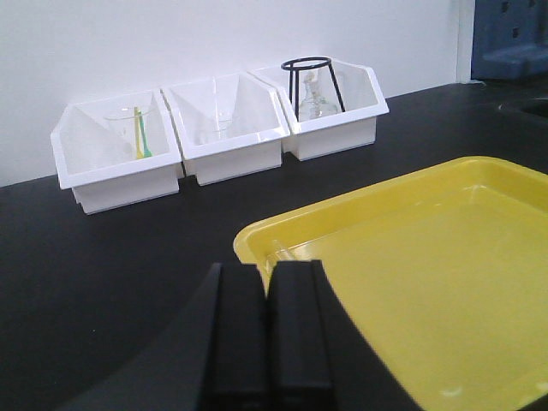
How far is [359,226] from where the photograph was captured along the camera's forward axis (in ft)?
1.517

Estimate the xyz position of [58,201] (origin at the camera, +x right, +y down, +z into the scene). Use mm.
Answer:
(-310, 22, 641)

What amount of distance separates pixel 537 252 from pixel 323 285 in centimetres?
37.3

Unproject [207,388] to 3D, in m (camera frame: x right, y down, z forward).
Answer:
(-0.009, 0.033, 0.069)

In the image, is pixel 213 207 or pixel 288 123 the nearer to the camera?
pixel 213 207

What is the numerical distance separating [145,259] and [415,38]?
2.330 feet

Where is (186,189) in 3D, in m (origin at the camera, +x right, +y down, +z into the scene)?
(-0.115, 0.004, 0.619)

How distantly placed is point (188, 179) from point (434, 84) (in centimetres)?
59.9

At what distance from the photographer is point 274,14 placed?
0.767 meters

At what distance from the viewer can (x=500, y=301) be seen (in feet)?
1.117

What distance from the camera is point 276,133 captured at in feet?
1.977

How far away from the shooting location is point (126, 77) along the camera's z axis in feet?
2.405

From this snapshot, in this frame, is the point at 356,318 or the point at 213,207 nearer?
the point at 356,318

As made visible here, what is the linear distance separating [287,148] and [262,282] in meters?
0.570

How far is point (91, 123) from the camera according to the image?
726 millimetres

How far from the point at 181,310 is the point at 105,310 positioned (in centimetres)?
7.6

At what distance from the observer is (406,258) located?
0.406 m

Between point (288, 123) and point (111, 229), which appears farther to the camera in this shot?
point (288, 123)

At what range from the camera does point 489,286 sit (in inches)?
14.08

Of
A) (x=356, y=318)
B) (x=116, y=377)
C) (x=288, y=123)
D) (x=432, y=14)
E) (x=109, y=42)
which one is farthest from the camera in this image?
(x=432, y=14)

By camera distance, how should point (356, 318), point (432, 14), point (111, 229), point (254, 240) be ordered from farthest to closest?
point (432, 14) > point (111, 229) > point (254, 240) > point (356, 318)

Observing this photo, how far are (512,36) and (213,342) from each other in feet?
3.412

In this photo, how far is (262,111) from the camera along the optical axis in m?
0.666
